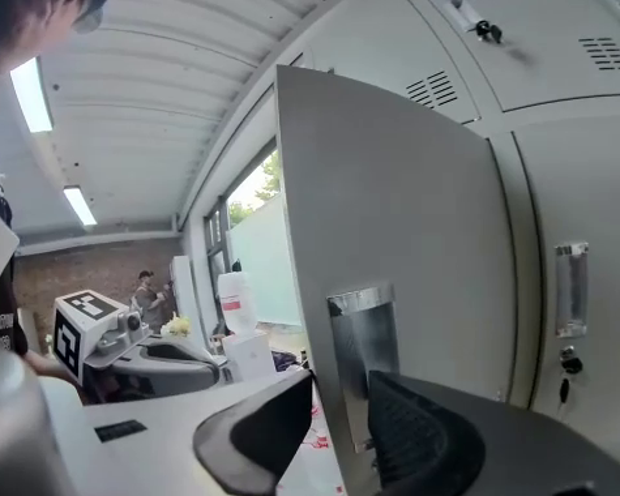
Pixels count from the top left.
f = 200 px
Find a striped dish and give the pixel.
not in frame
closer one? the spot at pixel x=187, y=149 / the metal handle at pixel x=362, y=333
the metal handle at pixel x=362, y=333
